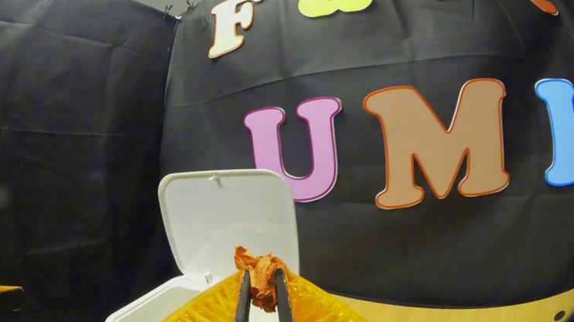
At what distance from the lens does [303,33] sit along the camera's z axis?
26.32 inches

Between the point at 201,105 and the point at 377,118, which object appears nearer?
the point at 377,118

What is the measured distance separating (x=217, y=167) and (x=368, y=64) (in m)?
0.57

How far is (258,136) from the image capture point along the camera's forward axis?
73.0 cm

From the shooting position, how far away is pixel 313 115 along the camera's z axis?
640 mm

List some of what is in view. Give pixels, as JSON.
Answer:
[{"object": "orange crumpled paper", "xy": [258, 263]}, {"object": "lid", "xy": [228, 217]}]

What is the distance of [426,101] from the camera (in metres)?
0.48

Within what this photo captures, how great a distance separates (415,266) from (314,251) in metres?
0.27

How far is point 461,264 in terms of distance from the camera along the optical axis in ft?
1.39

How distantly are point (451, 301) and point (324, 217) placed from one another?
1.396 ft

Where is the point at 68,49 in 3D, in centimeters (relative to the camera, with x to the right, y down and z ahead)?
(-103.3, -66.9, 77.4)

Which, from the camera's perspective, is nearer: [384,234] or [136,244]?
[384,234]

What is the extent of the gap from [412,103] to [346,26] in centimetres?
31.1

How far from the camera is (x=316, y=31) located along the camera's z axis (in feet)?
2.12

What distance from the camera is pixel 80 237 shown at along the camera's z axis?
0.78 metres

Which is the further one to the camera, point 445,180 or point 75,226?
point 75,226

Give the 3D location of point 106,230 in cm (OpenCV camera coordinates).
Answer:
(-74.7, 31.7, 82.4)

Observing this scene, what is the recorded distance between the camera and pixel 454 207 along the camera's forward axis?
0.45 metres
